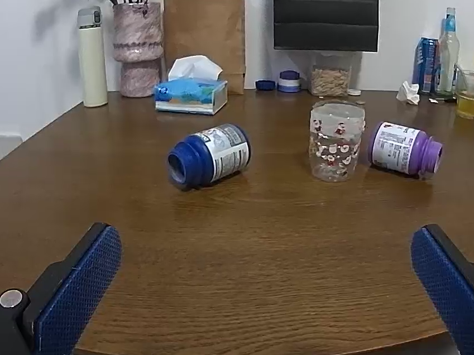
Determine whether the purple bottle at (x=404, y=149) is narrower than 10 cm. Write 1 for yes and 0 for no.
1
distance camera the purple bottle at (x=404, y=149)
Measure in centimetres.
42.8 cm
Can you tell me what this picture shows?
A brown wooden table holds a blue bottle and a purple bottle lying on their sides, a clear patterned cup, and various items along the back, with blue gripper fingers at the edges.
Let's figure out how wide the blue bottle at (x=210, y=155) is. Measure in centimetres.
6.5 cm
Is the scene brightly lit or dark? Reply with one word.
Bright
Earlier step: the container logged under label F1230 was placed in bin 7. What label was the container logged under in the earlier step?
Label F1230
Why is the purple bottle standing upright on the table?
It isn't; it's lying on its side.
